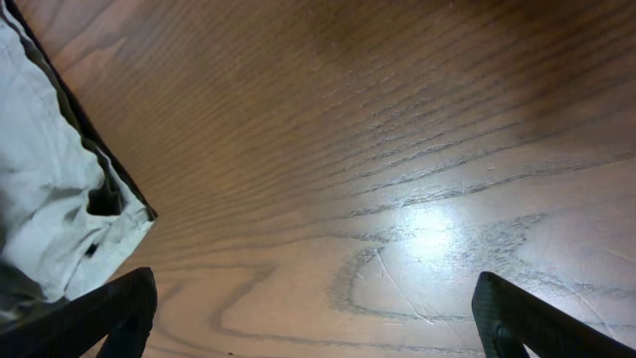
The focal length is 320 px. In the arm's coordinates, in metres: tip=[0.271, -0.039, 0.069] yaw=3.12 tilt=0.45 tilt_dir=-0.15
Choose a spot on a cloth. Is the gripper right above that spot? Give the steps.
Cloth: at (76, 219)
Spot straight below the gripper: (385, 193)
Gap right in the image ~ -0.288 m
Gap up in the image ~ -0.081 m
Image right, in the arm's axes = (cos(yaw), sin(yaw)) = (cos(3.12), sin(3.12)) = (-1.000, 0.022)
Image up, in the arm's axes = (-sin(yaw), cos(yaw)) = (-0.022, -1.000)
Move = gap right * image right + gap up * image up = -0.288 * (-1.000, 0.022) + (-0.081) * (-0.022, -1.000) = (0.290, 0.075) m
Goal = tip + move = (0.271, -0.039) + (0.290, 0.075) = (0.561, 0.036) m
Distance to move = sqrt(0.290**2 + 0.075**2) = 0.300 m
Lined up (within 0.02 m)? 0.300 >= 0.02, so no
